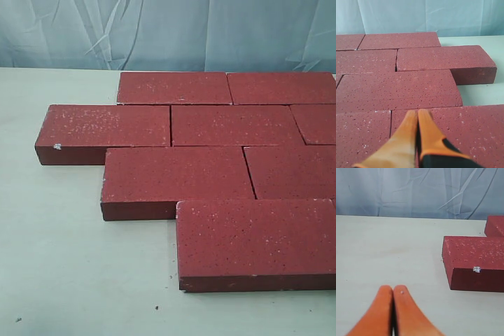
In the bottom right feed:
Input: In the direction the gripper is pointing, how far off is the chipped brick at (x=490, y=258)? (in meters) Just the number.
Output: 0.267
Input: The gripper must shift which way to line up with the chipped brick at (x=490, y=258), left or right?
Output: right
